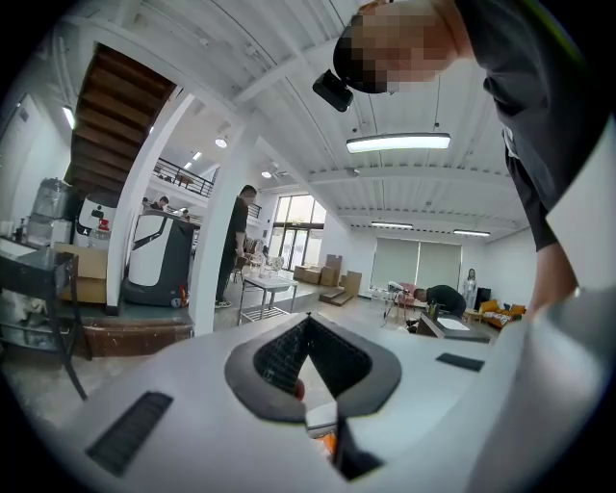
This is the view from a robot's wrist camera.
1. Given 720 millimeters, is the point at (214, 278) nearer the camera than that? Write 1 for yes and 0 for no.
0
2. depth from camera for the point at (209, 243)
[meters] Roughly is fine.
Roughly 1.27 meters from the viewpoint.
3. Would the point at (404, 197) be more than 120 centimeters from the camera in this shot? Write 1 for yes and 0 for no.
1
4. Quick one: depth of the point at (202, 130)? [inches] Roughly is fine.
It's 156 inches away.
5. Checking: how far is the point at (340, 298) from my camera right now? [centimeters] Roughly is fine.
It's about 429 centimeters away.
